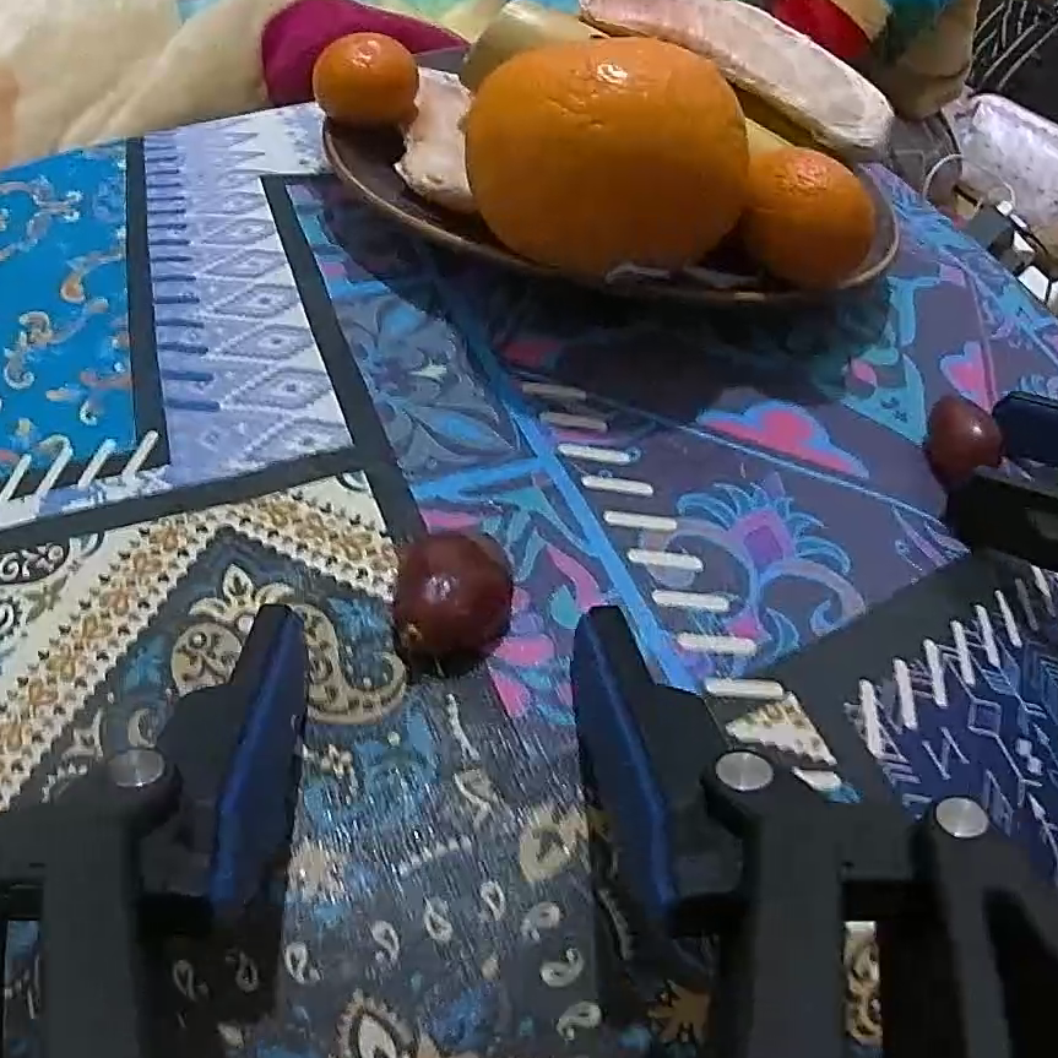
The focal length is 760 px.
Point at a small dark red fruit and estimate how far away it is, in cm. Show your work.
Pixel: (451, 584)
Endpoints: (452, 532), (452, 656)
Apparent size = 656 - 532 = 124 px
Real size ≈ 2.1 cm
Depth = focal length * real size / apparent size = 760 * 2.1 / 124 = 12.9 cm
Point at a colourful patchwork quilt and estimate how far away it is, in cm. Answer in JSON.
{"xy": [28, 516], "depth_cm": 14.0}
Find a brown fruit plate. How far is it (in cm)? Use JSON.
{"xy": [363, 157], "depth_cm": 21.7}
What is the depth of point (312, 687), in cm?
12.0
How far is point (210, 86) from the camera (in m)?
0.39
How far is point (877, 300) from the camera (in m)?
0.21
